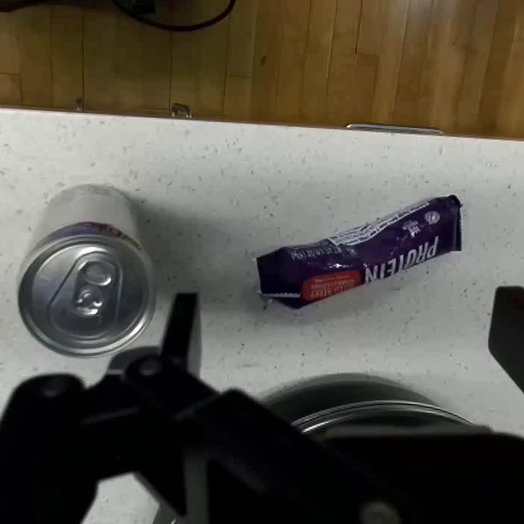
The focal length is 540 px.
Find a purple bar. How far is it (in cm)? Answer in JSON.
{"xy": [362, 255], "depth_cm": 34.2}
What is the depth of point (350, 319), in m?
0.381
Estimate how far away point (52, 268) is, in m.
0.213
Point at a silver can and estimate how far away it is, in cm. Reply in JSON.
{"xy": [87, 276], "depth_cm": 21.8}
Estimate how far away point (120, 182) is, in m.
0.313
